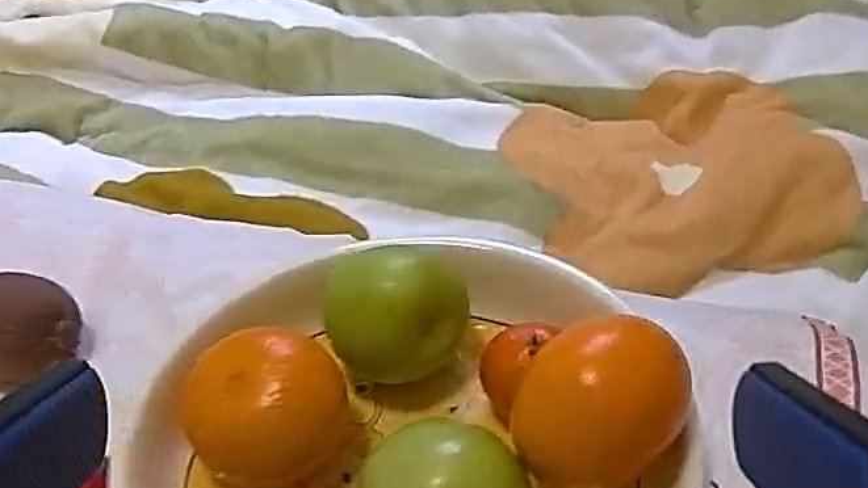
- width of the large orange near (606,395) in scene: 6.0 cm
